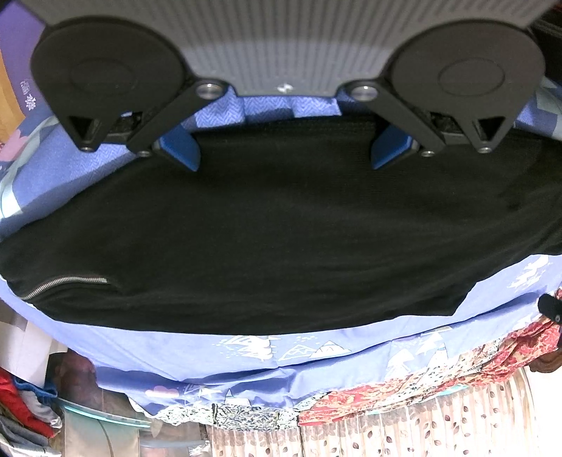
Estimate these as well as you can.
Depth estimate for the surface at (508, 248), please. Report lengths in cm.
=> 23.7
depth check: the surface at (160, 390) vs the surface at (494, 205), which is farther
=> surface at (160, 390)
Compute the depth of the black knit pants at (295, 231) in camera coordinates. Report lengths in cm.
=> 17.7
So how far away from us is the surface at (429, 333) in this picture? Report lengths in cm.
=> 53.0
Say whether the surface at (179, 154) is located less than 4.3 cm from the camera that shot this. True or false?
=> false
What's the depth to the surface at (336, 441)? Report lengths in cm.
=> 103.5
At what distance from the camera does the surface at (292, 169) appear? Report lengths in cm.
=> 14.7
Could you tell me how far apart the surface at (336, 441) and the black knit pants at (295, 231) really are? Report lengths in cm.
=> 142.1
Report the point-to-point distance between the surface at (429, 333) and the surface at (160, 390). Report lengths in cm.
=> 65.5
